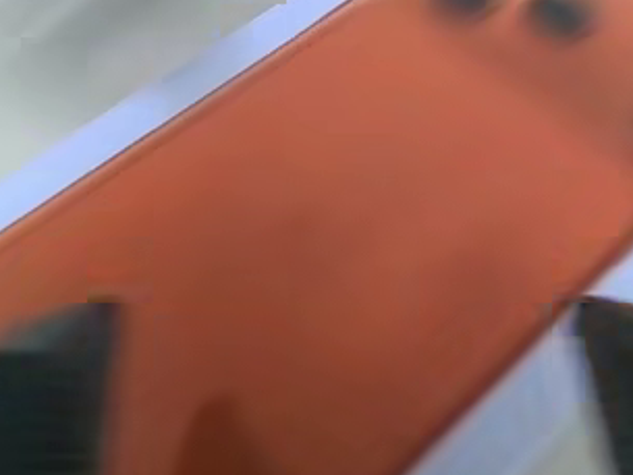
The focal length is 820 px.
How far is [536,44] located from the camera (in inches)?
6.83

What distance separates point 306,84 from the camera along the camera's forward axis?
16.3cm

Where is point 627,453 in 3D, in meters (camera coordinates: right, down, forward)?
(0.034, 0.024, 0.091)

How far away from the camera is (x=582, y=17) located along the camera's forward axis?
0.584 feet

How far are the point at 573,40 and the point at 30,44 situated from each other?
0.431 feet

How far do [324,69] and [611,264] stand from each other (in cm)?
6.6

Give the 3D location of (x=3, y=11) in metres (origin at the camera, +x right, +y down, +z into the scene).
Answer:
(-0.083, -0.060, 0.215)

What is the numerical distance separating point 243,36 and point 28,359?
0.122 meters

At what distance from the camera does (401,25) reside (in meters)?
0.175

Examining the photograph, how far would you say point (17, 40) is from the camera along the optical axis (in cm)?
20.9

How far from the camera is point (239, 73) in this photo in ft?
0.546

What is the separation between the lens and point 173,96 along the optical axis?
6.54 inches

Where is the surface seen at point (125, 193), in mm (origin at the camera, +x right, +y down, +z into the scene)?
(-34, -8, 143)

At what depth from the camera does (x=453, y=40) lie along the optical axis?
17.3 cm

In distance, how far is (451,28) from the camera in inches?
6.91
